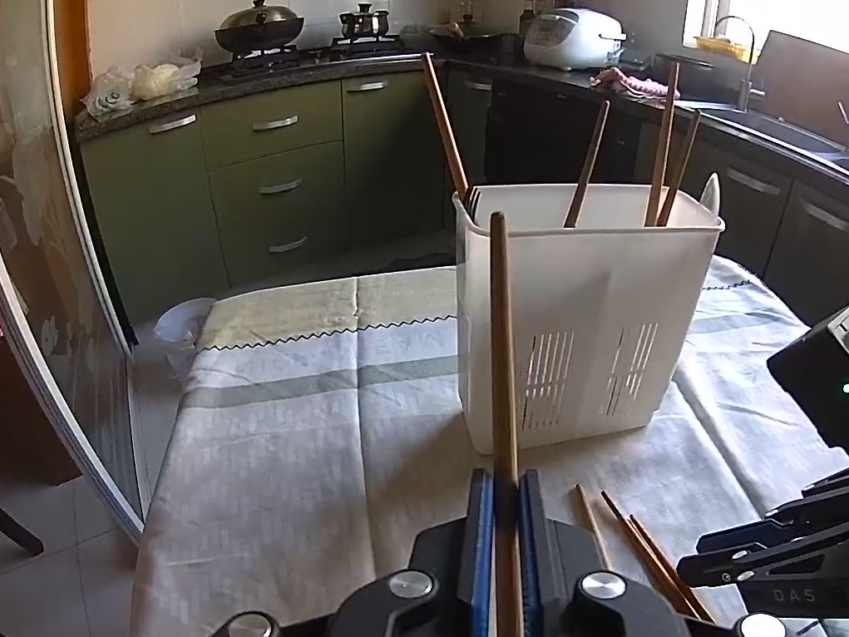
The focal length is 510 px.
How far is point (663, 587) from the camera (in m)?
0.253
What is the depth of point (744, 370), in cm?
41.0
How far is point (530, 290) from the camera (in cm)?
24.8
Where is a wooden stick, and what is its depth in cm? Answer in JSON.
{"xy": [504, 354], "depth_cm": 14.1}
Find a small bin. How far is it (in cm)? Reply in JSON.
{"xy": [605, 294], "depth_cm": 26.1}
